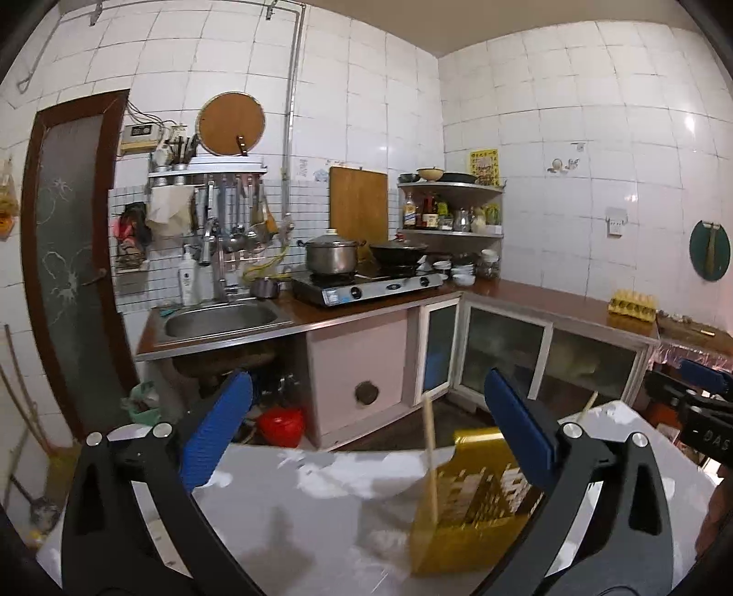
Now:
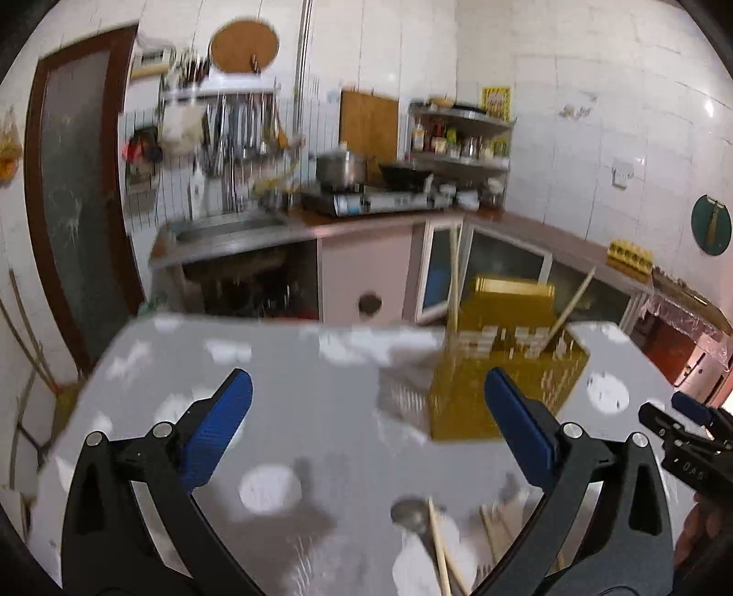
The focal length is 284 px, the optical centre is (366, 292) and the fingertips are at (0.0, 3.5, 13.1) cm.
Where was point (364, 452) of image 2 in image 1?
[342, 588]
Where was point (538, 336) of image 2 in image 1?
[522, 485]
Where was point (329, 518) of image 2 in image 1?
out of view
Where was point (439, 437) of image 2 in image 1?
[419, 575]
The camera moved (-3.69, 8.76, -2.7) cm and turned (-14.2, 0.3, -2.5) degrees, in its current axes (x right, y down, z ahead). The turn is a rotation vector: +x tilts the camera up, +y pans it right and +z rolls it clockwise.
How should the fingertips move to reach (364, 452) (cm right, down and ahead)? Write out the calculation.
In image 1: (342, 588)
Lens distortion: too large to triangulate
Estimated depth ≈ 26.6 cm
Right of the camera ≈ -0.2 cm
Down from the camera ≈ 16.9 cm
Offset = (right, down, depth) − fingertips = (-0.2, 16.9, 26.6) − (0.0, 3.5, 13.1) = (-0.2, 13.4, 13.5) cm
Between the fingers? no
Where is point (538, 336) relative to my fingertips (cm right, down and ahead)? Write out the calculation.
In image 1: (522, 485)
Lens distortion: too large to triangulate
Estimated depth ≈ 29.5 cm
Right of the camera ≈ 20.8 cm
Down from the camera ≈ 5.3 cm
Offset = (right, down, depth) − fingertips = (20.8, 5.3, 29.5) − (0.0, 3.5, 13.1) = (20.8, 1.8, 16.4) cm
Between the fingers? no
